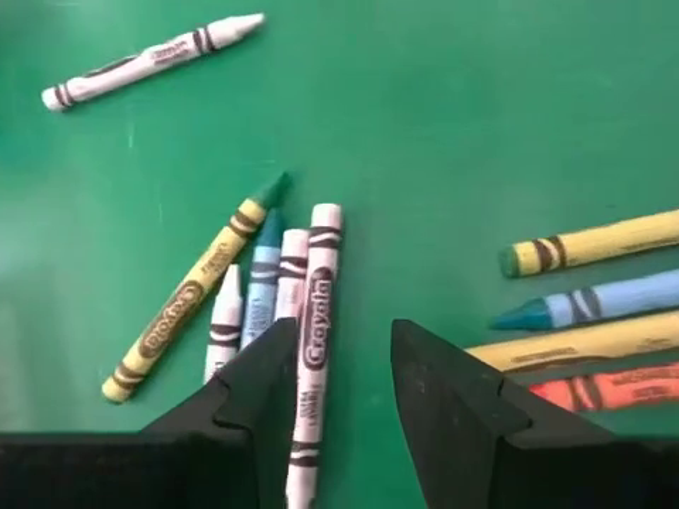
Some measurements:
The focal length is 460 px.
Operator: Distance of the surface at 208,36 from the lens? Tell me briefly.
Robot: I'd estimate 16.1cm.
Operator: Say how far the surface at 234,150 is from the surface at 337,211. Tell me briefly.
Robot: It's about 4.6cm.
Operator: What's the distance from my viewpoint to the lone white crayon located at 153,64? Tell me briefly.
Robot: Looks like 16.5cm.
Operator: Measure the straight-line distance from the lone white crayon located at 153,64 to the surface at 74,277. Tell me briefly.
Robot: The distance is about 8.4cm.
